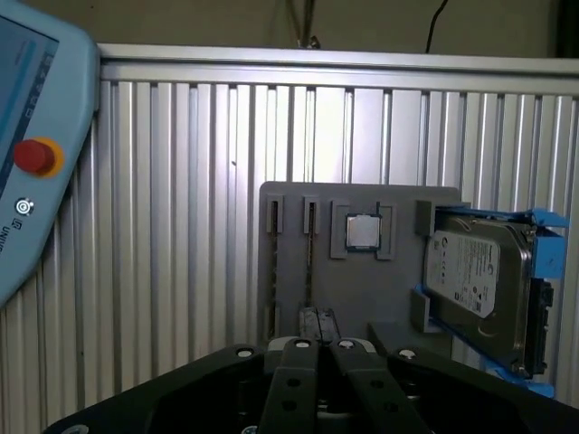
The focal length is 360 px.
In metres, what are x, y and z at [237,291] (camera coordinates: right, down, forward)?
(-0.055, 0.074, 0.375)

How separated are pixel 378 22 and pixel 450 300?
1075 millimetres

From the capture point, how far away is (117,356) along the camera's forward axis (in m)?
0.380

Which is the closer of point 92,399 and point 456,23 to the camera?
point 92,399

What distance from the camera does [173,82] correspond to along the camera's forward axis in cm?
36.0

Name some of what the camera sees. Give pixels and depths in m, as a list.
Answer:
- square chip [362,231]: 0.354 m
- hard drive [475,276]: 0.275 m
- grey fixture [384,285]: 0.370 m
- pendant [45,90]: 0.325 m
- red button [33,156]: 0.312 m

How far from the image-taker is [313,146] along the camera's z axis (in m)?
0.366

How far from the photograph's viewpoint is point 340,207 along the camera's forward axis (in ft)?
1.167

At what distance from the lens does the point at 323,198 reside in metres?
0.360

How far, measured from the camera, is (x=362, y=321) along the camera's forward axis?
0.373 m

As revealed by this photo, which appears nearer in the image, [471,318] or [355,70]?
[471,318]

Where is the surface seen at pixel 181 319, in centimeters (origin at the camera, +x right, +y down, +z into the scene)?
(-11.5, 10.4, 37.7)

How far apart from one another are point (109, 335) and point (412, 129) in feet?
1.258

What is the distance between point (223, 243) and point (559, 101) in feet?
1.246

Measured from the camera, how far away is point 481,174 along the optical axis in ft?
1.220

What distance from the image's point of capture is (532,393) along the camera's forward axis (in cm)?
8.6

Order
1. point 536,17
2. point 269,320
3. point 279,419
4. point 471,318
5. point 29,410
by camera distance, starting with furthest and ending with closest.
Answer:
point 536,17, point 29,410, point 269,320, point 471,318, point 279,419

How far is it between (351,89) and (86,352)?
0.391 metres
